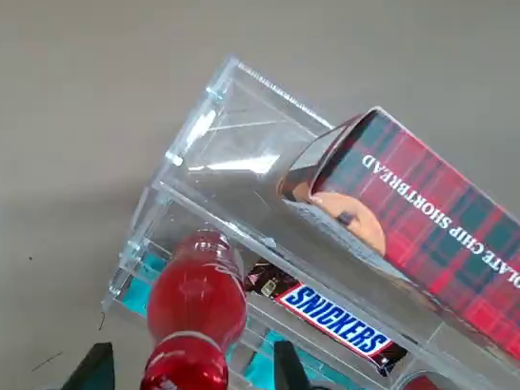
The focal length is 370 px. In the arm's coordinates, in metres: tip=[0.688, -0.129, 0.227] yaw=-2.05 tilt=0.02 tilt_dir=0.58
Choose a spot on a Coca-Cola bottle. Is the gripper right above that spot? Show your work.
Coca-Cola bottle: pixel (189, 332)
Going straight down, the gripper lands at: (196, 351)
Error right in the image ~ 0.000 m
Error up in the image ~ 0.019 m
Image right, in the arm's axes = (cos(yaw), sin(yaw)) = (cos(-2.05), sin(-2.05)) = (-0.461, -0.887)
Image up, in the arm's axes = (-sin(yaw), cos(yaw)) = (0.887, -0.461)
Move = error right * image right + error up * image up = 0.000 * (-0.461, -0.887) + 0.019 * (0.887, -0.461) = (0.017, -0.009) m
Target = tip + move = (0.688, -0.129) + (0.017, -0.009) = (0.705, -0.138) m
Distance to move = sqrt(0.017**2 + (-0.009)**2) = 0.019 m
Lined up (within 0.02 m)? 0.019 < 0.02, so yes
